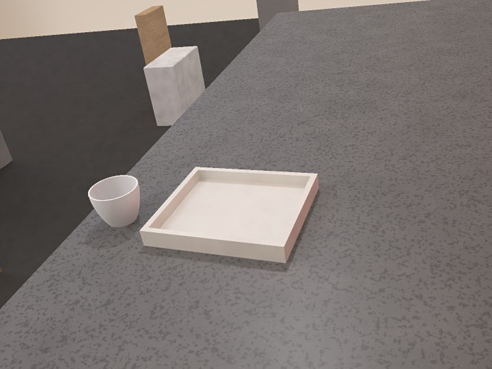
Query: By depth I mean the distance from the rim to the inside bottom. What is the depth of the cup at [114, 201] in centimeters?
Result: ~4.1 cm
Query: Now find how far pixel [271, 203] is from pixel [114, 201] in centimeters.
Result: ~18.5 cm
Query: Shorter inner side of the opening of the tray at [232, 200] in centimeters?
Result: ~13.5 cm
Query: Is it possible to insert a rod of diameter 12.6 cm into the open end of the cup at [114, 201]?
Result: no
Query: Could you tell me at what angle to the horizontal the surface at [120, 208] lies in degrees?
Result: ~80°
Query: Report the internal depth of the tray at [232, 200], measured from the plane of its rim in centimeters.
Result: ~1.4 cm
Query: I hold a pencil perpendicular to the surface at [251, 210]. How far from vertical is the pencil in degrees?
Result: ~0°
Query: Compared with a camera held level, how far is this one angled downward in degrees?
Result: ~30°
